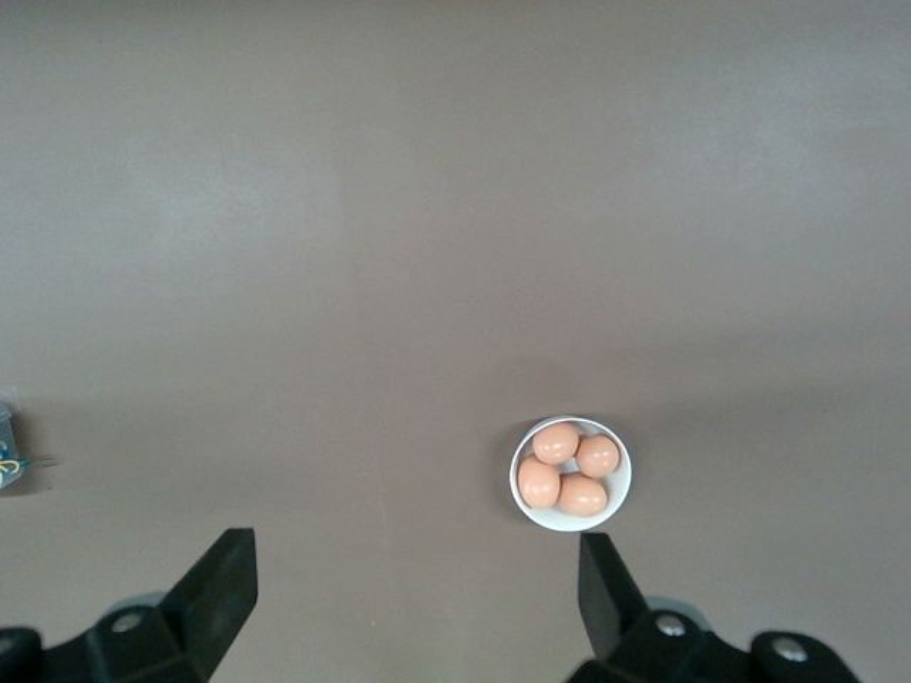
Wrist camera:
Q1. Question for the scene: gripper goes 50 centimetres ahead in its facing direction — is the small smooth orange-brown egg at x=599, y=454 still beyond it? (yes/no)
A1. No

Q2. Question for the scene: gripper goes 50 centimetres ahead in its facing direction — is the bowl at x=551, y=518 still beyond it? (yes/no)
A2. No

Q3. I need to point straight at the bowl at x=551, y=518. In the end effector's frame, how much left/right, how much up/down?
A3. Right 4.2 inches, down 6.1 inches

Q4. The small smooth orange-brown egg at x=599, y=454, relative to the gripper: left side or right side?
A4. Right

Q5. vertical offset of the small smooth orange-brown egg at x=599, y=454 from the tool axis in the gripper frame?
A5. Down 3.5 inches

